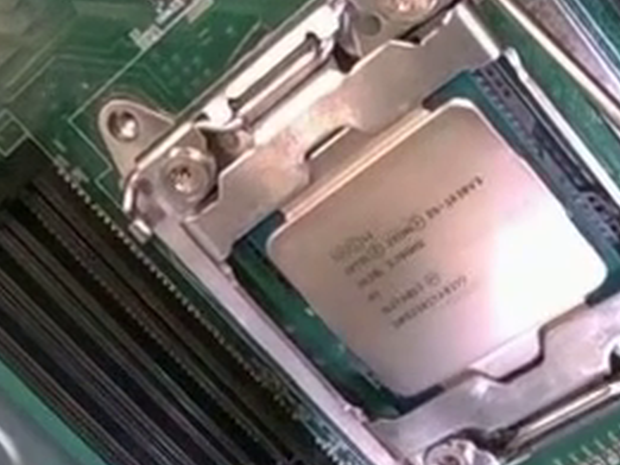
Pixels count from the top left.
How distant is the cpu at <443, 247> from the surface at <573, 72> (metres)? Answer in JSON. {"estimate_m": 0.04}
Depth reading at the cpu at <443, 247> (metres)? Answer in JSON. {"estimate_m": 0.15}
Where along the depth axis is the surface at <599, 60>, counting from the camera (metres)? Answer in JSON. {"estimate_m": 0.14}
The surface at <573, 72>: less than 0.07 m from camera? Answer in JSON. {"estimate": false}
Camera-to-surface at <424, 418> range (metres)? Answer in JSON. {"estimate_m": 0.16}
